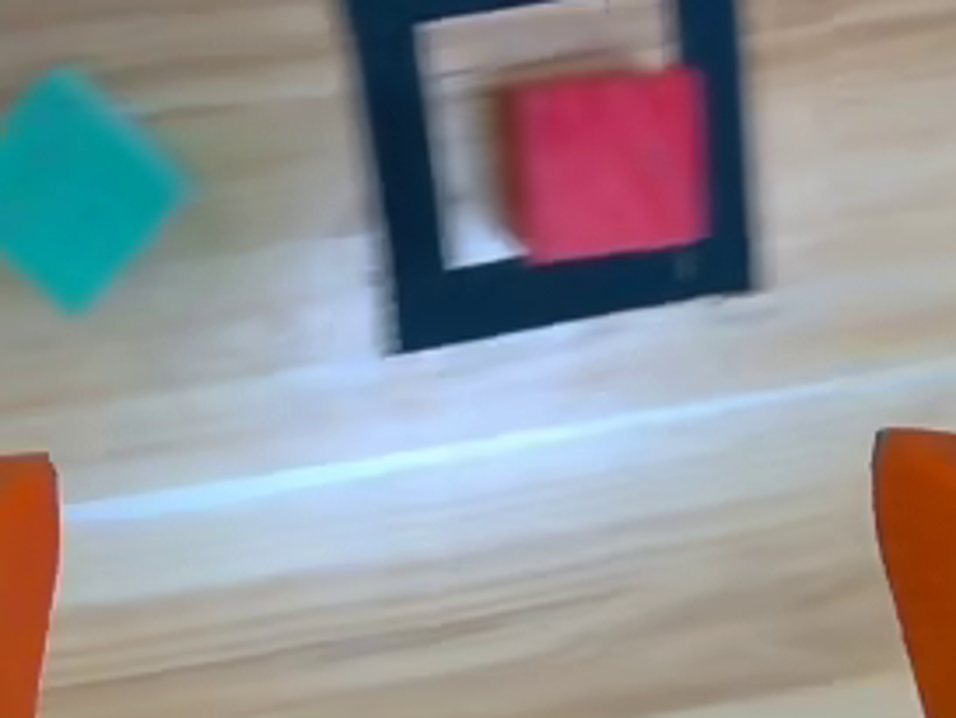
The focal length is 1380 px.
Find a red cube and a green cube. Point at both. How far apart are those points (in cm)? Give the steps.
Red cube: at (600, 145), depth ≈ 31.6 cm
Green cube: at (71, 194), depth ≈ 30.6 cm
Gap across the image ≈ 11.9 cm
Depth gap = 31.6 − 30.6 = 1.0 cm
Total distance = √(gap across the image² + depth gap²) = √(11.9² + 1.0²) = 11.9 cm
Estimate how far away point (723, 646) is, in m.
0.396
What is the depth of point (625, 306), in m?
0.367
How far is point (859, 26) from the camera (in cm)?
35.4
